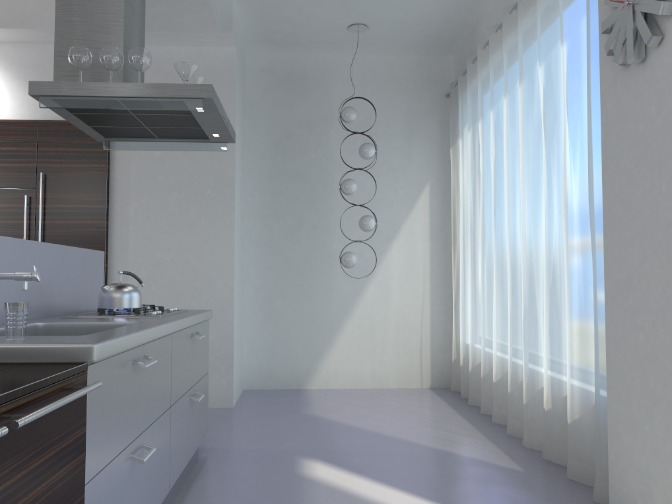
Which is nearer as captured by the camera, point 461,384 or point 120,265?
point 120,265

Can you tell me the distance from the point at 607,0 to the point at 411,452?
2.78 metres

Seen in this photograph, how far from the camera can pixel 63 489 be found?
1.58 metres

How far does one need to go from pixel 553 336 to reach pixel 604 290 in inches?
31.3

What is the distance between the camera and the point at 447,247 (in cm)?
614

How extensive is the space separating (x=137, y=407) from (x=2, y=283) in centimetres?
92

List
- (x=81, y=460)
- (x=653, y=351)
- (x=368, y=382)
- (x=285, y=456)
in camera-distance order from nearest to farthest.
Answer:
(x=81, y=460) < (x=653, y=351) < (x=285, y=456) < (x=368, y=382)

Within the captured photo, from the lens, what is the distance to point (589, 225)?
124 inches

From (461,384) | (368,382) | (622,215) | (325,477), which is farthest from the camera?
(368,382)

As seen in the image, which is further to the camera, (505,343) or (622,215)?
(505,343)

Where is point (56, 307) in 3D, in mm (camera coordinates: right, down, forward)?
(-1520, 302, 3184)

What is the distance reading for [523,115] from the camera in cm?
394

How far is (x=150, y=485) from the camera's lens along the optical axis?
246 centimetres

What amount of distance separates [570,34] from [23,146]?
14.5ft

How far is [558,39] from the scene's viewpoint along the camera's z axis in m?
3.54

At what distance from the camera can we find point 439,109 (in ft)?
20.4

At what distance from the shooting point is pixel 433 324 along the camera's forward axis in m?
6.10

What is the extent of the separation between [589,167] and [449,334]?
3.33 m

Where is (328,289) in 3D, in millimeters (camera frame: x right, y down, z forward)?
(-79, 390, 6061)

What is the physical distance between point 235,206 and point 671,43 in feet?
12.2

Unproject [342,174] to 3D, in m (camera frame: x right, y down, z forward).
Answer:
(0.07, -0.81, 6.13)

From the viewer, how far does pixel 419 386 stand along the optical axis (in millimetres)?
6055

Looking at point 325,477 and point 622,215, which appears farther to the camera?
point 325,477
